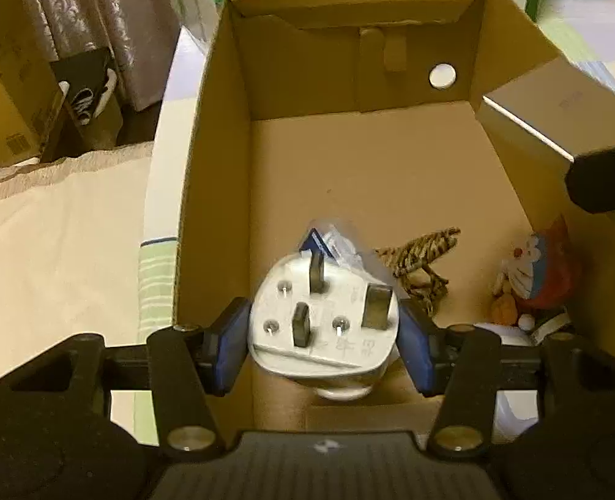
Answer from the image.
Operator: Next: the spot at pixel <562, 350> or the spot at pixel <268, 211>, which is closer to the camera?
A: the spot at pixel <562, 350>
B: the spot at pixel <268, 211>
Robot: A: the spot at pixel <562, 350>
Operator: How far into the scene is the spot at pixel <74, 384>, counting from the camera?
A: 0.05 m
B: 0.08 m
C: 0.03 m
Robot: B: 0.08 m
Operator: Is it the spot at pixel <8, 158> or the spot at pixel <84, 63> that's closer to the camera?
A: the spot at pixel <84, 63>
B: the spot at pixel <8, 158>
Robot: B: the spot at pixel <8, 158>
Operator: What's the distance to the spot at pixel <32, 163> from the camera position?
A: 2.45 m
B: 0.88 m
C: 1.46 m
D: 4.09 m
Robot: B: 0.88 m
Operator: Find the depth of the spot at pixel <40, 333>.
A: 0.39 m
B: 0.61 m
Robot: B: 0.61 m
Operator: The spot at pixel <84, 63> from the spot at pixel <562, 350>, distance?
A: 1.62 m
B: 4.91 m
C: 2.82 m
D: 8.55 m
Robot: A: 1.62 m
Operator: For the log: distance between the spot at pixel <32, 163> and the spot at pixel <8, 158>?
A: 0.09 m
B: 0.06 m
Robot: A: 0.09 m
